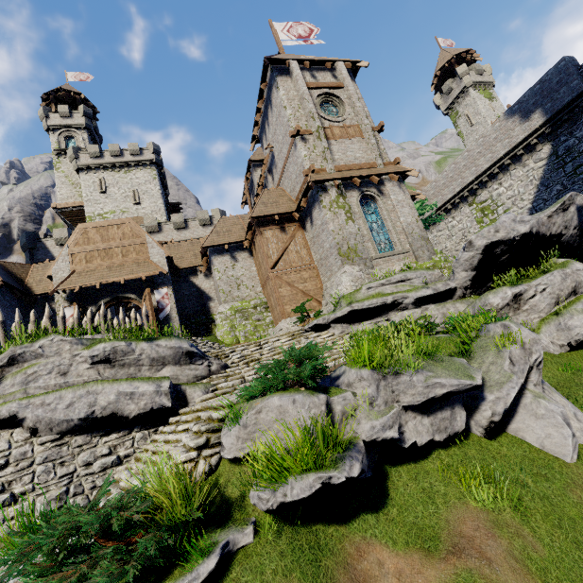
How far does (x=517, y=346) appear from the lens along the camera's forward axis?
22.8 feet

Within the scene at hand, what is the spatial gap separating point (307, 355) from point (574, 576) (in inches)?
196

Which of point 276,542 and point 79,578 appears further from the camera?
point 276,542

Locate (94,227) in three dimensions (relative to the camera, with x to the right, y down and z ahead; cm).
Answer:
(-1270, -413, 1926)

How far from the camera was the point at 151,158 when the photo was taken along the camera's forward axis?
143 feet

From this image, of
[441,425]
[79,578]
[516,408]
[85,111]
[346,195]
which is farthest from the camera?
[85,111]

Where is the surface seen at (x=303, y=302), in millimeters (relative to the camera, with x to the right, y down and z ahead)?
(645, 602, 16184)

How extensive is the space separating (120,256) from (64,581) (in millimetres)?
18652

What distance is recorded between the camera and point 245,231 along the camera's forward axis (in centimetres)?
2196

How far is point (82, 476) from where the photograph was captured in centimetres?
887

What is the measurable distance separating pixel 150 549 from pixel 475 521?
5.02 metres

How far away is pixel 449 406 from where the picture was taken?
20.6 ft

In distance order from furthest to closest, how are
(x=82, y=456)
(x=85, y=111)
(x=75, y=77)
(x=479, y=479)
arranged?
1. (x=75, y=77)
2. (x=85, y=111)
3. (x=82, y=456)
4. (x=479, y=479)

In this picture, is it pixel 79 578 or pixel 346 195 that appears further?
pixel 346 195

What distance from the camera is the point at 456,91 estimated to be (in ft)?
160

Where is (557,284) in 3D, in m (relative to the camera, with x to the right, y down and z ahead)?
(9.86, -0.25, 11.32)

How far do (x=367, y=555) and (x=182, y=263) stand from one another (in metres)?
21.3

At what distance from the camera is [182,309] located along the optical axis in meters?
22.0

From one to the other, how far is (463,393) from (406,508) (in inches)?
93.7

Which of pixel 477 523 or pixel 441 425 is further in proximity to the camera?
pixel 441 425

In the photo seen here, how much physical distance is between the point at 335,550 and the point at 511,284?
11.4 m

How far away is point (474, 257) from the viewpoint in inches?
517

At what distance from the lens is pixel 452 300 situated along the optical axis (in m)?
14.0
